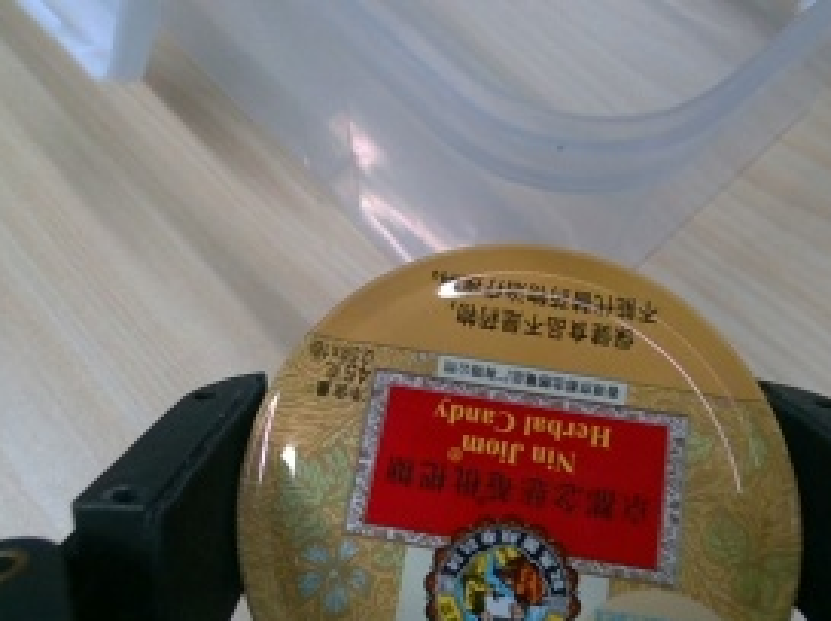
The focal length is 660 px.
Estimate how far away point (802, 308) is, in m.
0.217
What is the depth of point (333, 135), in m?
0.233
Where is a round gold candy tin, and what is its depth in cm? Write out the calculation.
Pixel: (522, 534)
Opposite edges: (245, 488), (792, 488)
Apparent size = 792 - 245 = 547 px
Physical size: about 6.3 cm
Depth = focal length * physical size / apparent size = 660 * 6.3 / 547 = 7.6 cm
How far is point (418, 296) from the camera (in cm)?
8.0
